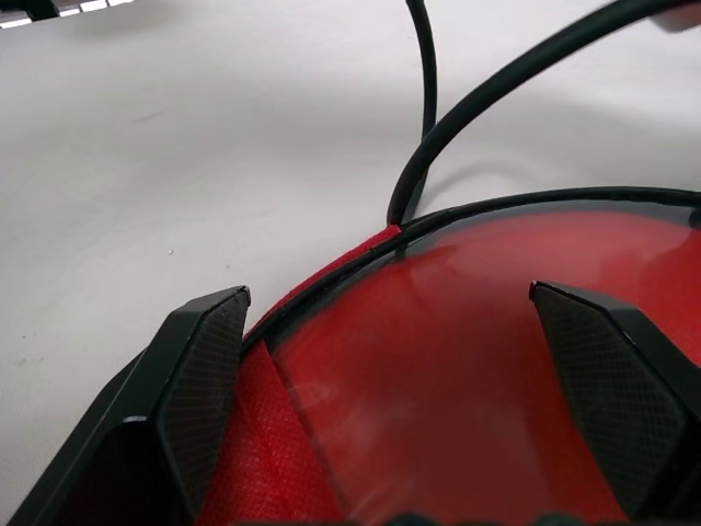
pixel (605,301) camera distance = 7.9 centimeters.
est. distance pixel (441,254) to pixel (356,240) = 2.6 centimeters.
farther from lens, pixel (441,254) or pixel (521,189) = Pixel (521,189).
